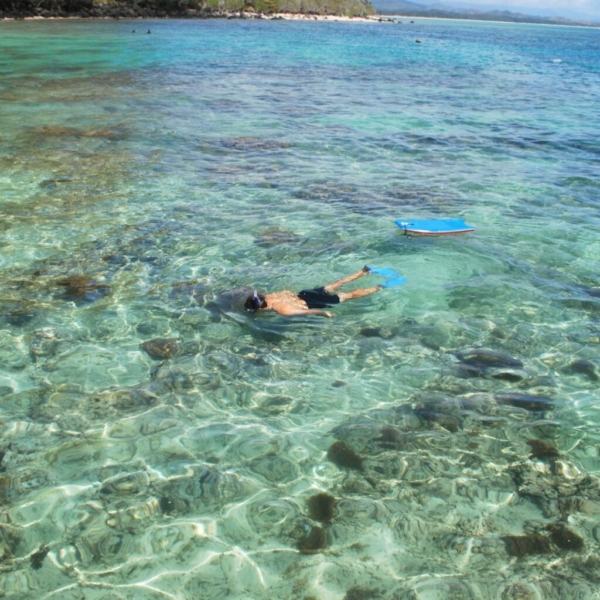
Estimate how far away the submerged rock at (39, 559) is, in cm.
504.3
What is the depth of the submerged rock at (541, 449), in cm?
639.5
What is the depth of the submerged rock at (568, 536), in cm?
525.0
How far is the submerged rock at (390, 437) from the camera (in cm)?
656.6
